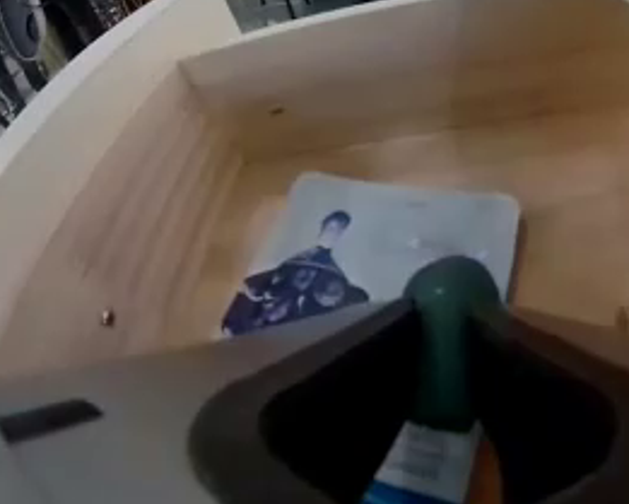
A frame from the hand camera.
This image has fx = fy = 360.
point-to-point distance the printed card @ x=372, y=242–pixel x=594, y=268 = 9 centimeters.
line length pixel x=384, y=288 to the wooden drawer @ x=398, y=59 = 10 centimeters.
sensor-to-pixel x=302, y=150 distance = 21 centimeters.
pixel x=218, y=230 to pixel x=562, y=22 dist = 20 centimeters.
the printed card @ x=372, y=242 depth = 16 centimeters.
